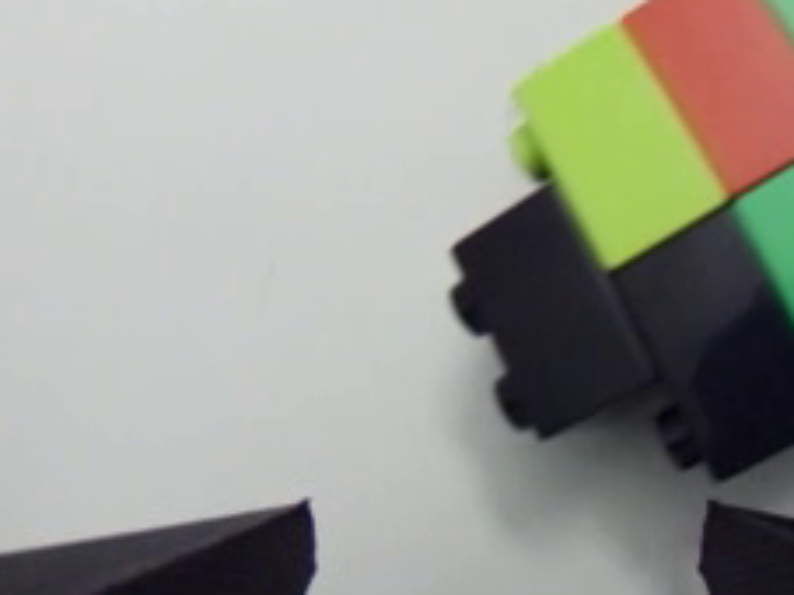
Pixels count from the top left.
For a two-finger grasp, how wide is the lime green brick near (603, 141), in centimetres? About 2 cm, judging by the image.
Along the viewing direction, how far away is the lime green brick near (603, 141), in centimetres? Approximately 11 cm.
